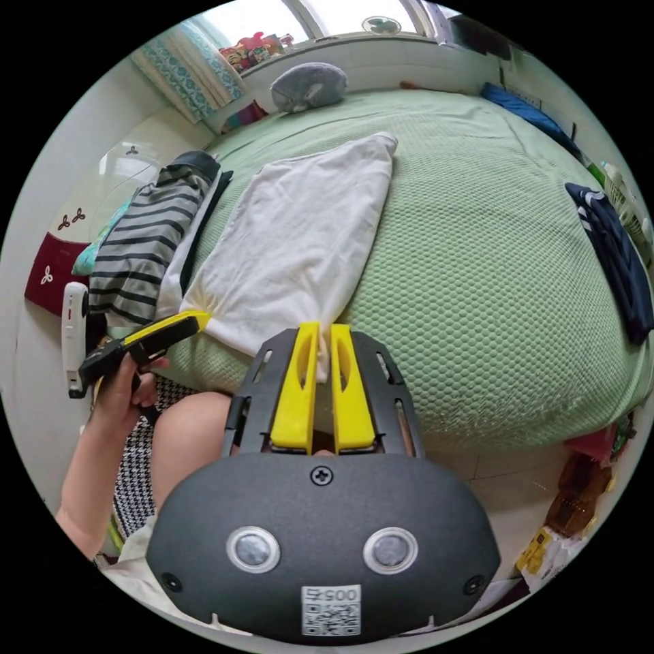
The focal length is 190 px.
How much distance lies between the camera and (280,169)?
0.955ft

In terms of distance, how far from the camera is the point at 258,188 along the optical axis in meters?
0.298

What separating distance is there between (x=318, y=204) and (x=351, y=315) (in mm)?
182

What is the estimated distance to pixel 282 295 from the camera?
0.219m

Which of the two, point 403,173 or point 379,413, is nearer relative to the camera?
point 379,413

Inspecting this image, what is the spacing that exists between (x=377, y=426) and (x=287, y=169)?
42.8 cm

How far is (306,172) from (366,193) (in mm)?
149

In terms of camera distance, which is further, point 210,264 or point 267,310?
point 210,264

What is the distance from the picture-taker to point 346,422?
6.6 cm

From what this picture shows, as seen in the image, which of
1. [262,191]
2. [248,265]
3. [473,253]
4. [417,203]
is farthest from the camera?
[262,191]

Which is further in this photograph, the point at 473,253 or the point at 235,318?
the point at 235,318

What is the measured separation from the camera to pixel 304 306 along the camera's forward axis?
20.6cm

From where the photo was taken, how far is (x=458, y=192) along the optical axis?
18.4 centimetres

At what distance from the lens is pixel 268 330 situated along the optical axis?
21.5 centimetres

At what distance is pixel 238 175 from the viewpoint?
1.376 ft

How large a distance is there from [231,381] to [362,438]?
0.240 meters

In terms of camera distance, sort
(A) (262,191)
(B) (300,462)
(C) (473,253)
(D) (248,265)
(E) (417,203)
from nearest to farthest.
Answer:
(B) (300,462) → (C) (473,253) → (E) (417,203) → (D) (248,265) → (A) (262,191)

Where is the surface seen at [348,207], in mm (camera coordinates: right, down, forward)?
(25, -165, 223)

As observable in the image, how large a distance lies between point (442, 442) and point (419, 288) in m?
0.167

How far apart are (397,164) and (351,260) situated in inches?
8.92

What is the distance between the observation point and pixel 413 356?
165 mm

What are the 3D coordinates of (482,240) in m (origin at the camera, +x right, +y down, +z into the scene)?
(0.177, -0.104, 0.162)

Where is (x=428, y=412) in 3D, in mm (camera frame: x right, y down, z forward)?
(95, 78, 157)
